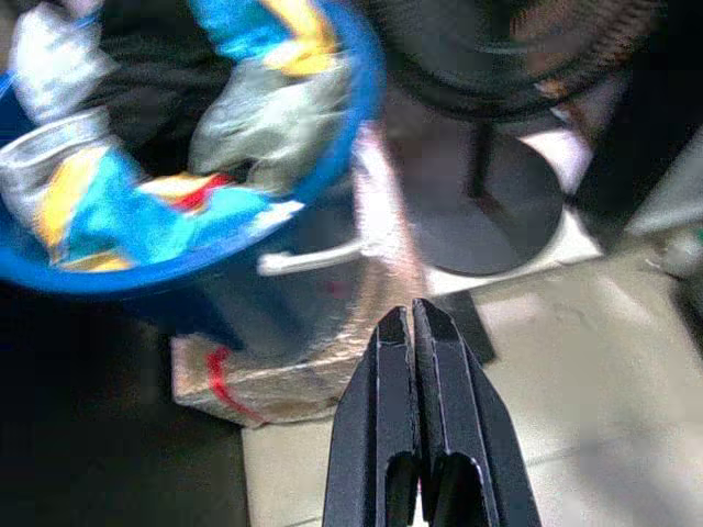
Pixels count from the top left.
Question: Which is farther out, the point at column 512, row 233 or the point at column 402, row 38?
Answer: the point at column 512, row 233

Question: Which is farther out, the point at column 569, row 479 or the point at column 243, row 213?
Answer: the point at column 569, row 479

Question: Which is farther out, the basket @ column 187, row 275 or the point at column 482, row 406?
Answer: the basket @ column 187, row 275

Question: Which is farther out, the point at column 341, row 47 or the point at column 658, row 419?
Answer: the point at column 658, row 419

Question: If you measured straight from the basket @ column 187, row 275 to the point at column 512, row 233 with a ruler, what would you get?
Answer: 69.4 cm

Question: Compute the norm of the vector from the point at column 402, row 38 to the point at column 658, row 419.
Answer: 69.0 cm

